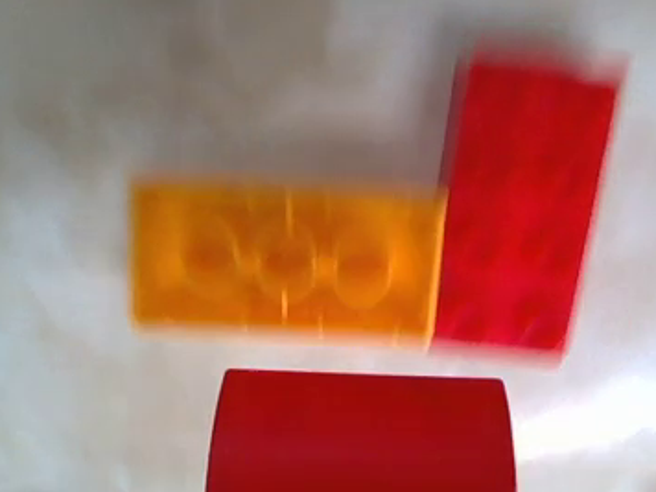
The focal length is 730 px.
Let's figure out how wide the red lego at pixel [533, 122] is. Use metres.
Approximately 0.03 metres.
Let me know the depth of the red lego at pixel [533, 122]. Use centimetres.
About 15 centimetres.
